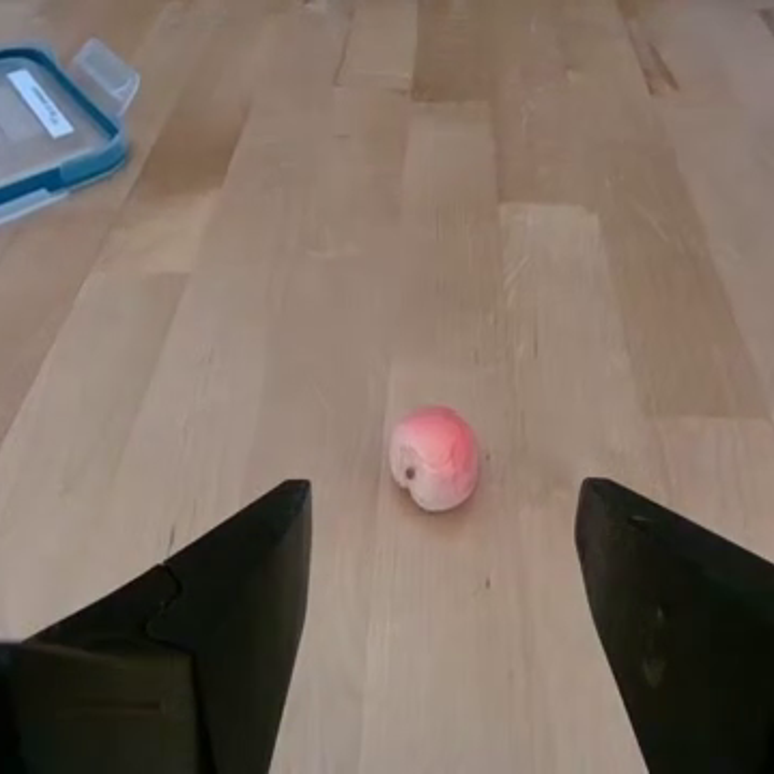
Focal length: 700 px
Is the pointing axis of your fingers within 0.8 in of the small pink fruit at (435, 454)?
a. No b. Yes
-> a
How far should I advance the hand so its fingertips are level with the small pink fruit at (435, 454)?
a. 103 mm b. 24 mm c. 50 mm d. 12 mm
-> a
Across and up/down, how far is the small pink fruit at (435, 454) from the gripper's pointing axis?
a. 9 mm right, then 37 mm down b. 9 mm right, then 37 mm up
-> a
